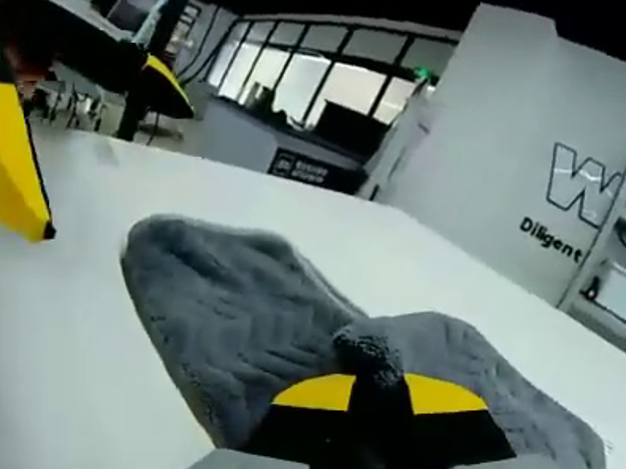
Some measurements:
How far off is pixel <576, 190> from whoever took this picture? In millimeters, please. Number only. 1855
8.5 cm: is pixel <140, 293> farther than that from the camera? yes
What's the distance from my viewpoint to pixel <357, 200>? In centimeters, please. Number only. 87.3
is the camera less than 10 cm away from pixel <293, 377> no
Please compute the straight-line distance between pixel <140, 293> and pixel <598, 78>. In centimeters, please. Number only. 297.4
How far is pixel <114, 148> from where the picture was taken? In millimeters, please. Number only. 418
